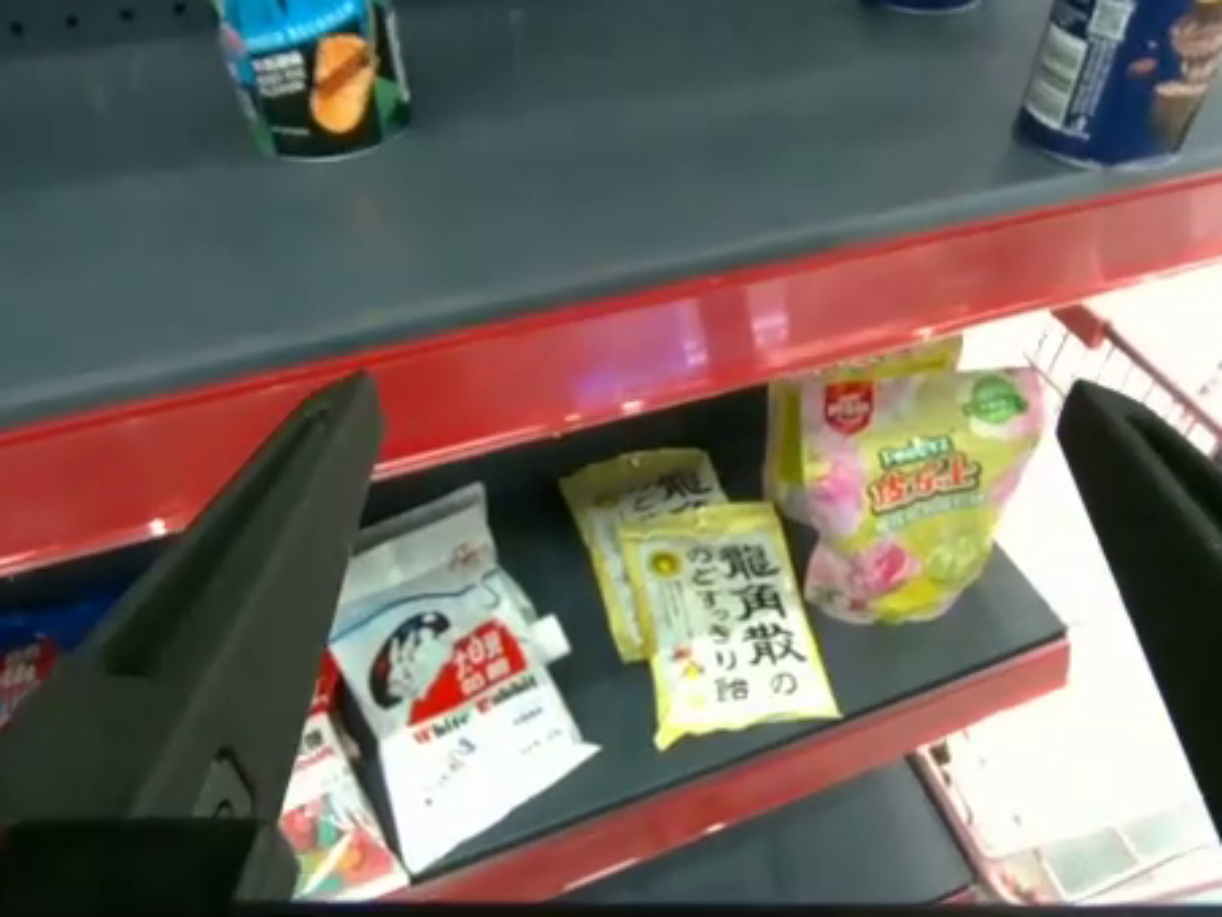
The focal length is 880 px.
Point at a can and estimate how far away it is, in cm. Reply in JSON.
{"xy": [1150, 1], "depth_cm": 30.7}
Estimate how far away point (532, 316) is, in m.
0.281
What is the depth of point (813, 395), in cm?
59.3
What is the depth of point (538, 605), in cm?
68.6
